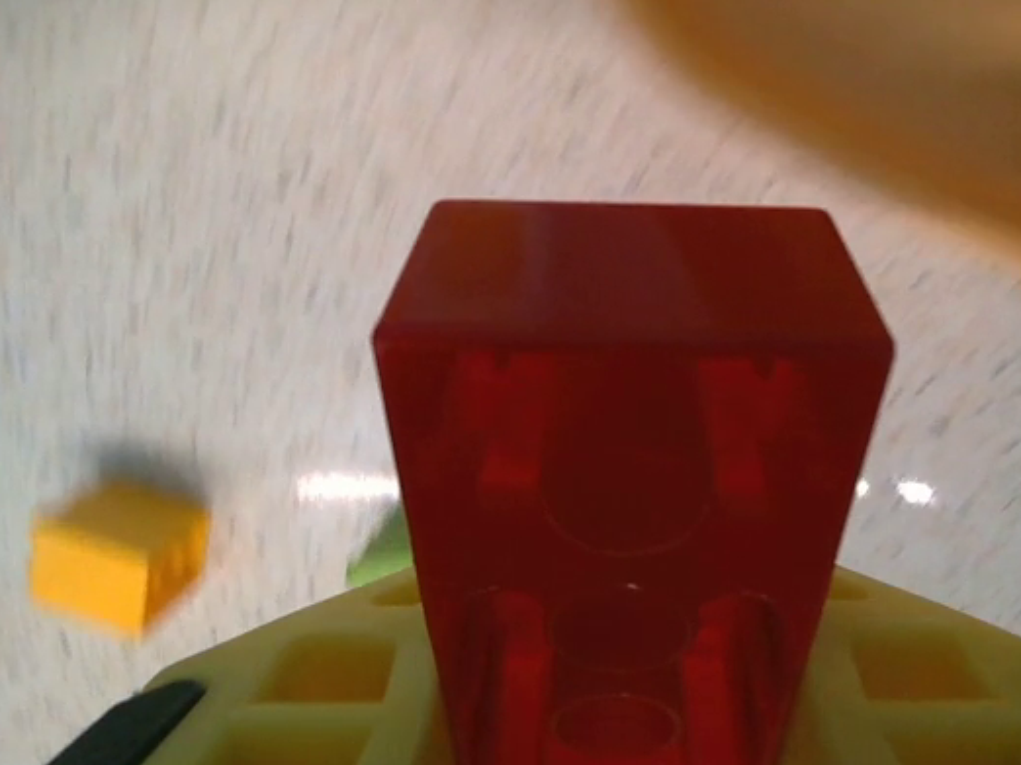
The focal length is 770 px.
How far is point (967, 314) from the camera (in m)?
0.21
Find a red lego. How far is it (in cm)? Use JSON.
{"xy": [632, 394], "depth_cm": 4.7}
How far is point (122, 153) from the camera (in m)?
0.23
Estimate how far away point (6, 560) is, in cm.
27.8
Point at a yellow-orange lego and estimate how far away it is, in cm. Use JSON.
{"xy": [120, 554], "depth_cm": 23.1}
